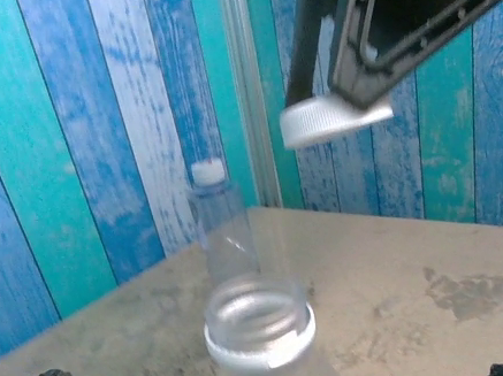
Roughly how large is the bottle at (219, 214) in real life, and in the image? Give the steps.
Physical size: about 12.4 cm
Opposite edges: (206, 161), (234, 275)
Size in the image = sqrt((234 - 206)^2 + (275 - 161)^2) = 117 px
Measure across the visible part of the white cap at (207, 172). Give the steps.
Physical size: about 3.2 cm
Opposite edges: (192, 176), (223, 168)
Size in the image = sqrt((223 - 192)^2 + (176 - 168)^2) = 32 px
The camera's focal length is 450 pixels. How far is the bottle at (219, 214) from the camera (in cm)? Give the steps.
Distance from the camera = focal length * physical size / size in the image = 450 * 12.4 / 117 = 47.7 cm
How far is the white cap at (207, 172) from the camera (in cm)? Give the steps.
Distance from the camera = focal length * physical size / size in the image = 450 * 3.2 / 32 = 45.0 cm
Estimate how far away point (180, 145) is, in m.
0.746
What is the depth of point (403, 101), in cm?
69.5
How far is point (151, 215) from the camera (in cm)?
70.9
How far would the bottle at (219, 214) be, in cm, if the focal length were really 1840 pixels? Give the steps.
Distance from the camera = focal length * physical size / size in the image = 1840 * 12.4 / 117 = 195.0 cm
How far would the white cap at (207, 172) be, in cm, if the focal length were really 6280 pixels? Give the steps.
Distance from the camera = focal length * physical size / size in the image = 6280 * 3.2 / 32 = 628.0 cm
